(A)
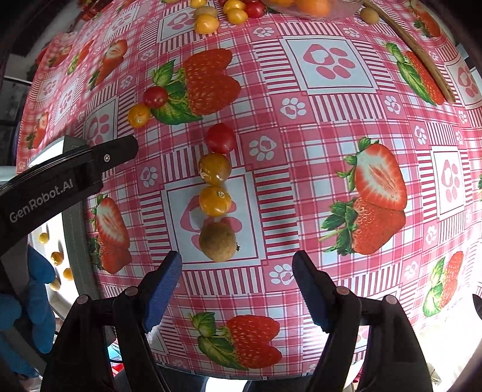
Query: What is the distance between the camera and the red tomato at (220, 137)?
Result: ~0.116 m
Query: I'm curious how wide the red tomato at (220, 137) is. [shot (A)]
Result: ~0.020 m
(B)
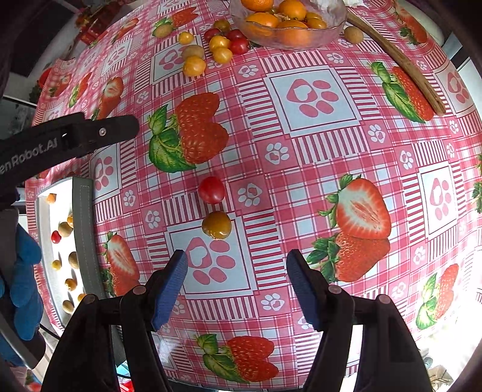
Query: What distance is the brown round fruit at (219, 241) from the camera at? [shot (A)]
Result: ~0.116 m
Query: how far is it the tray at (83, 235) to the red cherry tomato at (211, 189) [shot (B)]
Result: ~0.185 m
